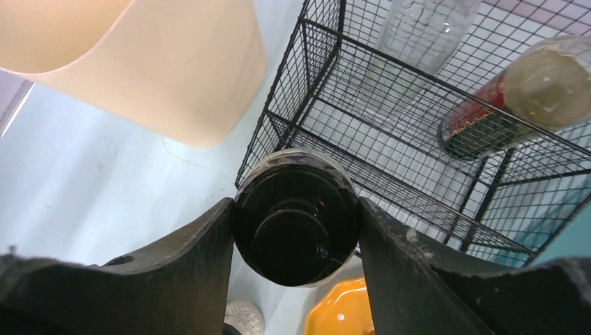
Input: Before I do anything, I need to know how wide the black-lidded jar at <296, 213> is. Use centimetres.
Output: 5.3 centimetres.
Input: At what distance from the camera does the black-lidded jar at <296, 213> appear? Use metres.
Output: 0.109 metres.
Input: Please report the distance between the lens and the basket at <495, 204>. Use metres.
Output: 0.361 metres.
